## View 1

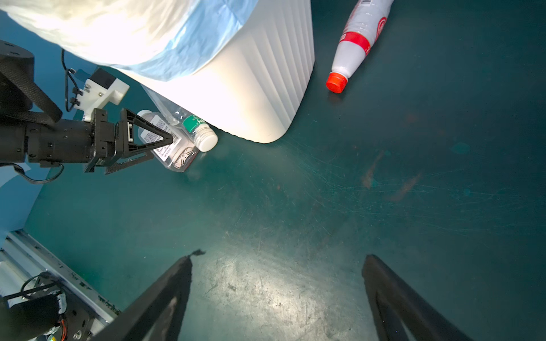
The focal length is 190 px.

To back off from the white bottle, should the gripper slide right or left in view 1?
left
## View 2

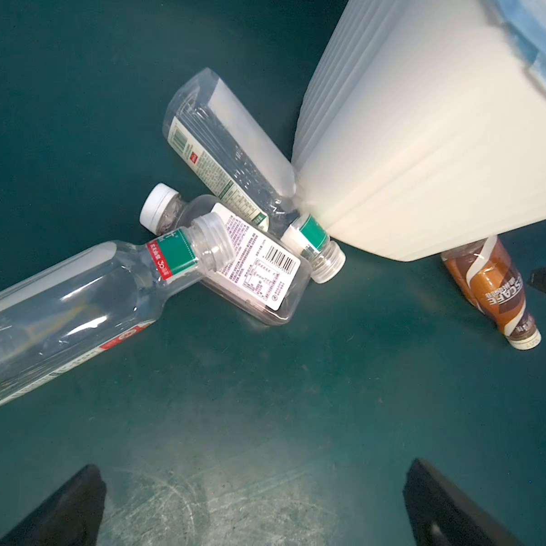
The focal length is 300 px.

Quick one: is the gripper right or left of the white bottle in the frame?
right
